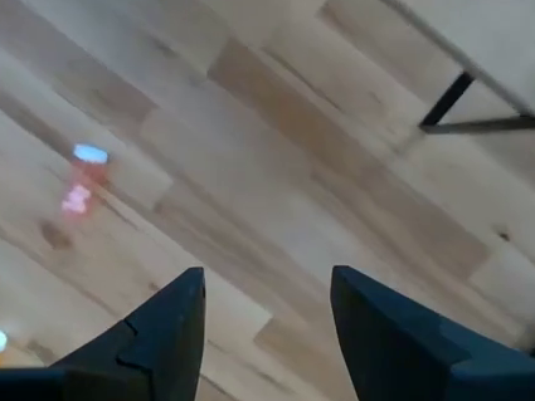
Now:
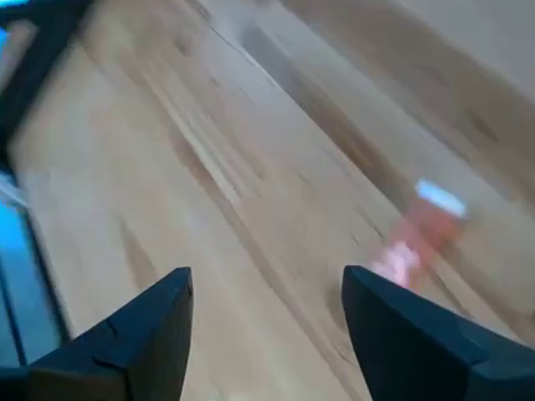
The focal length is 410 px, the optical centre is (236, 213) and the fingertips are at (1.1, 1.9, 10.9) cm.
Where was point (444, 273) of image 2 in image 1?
[106, 197]
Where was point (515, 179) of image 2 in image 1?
[127, 131]
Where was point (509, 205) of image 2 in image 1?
[128, 148]
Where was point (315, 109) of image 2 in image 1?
out of view
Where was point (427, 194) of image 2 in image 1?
[84, 149]
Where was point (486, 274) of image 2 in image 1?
[127, 192]
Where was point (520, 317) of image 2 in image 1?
[149, 212]
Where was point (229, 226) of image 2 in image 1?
out of view
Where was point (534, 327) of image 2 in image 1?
[157, 215]
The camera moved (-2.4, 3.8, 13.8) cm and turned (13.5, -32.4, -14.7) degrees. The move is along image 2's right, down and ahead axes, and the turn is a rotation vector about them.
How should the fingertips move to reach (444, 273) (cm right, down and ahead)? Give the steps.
Same point in image 1: (106, 197)
Lens distortion: small
Without the rotation = (106, 197) rotated by (-13.5, 32.4, 14.7) degrees = (338, 294)
Shift in x = 338 - 444 = -106 px
Pixels from centre = 338 - 236 = 102 px
Depth = (focal length * move right - pixels from centre * move ahead) / shift = (410 * (-2.4) - 102 * 13.8) / (-106) = (-984 - 1407.6) / (-106) = -2391.6 / (-106) = 22.6 cm
Right of the camera = (x - centre x) * depth / focal length = (444 - 236) * 22.6 / 410 = 11.5 cm
Down from the camera = (y - centre y) * depth / focal length = (273 - 213) * 22.6 / 410 = 3.3 cm
From the fingertips = (right, down, depth) - fingertips = (11.5, 3.3, 22.6) - (1.1, 1.9, 10.9) = (10.4, 1.4, 11.7) cm
Between the fingers? no
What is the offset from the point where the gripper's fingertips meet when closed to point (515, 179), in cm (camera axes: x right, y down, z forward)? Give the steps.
Same point in image 1: (127, 131)
Lens distortion: small
Without the rotation = (127, 131) rotated by (-13.5, 32.4, 14.7) degrees = (376, 235)
Shift in x = 376 - 515 = -139 px
Pixels from centre = 376 - 236 = 140 px
Depth = (focal length * move right - pixels from centre * move ahead) / shift = (410 * (-2.4) - 140 * 13.8) / (-139) = (-984 - 1932) / (-139) = -2916 / (-139) = 21.0 cm
Right of the camera ≈ 14.5 cm
Down from the camera ≈ -1.8 cm
From the fingertips = (right, down, depth) - fingertips = (14.5, -1.8, 21.0) - (1.1, 1.9, 10.9) = (13.4, -3.7, 10.1) cm
Between the fingers? no
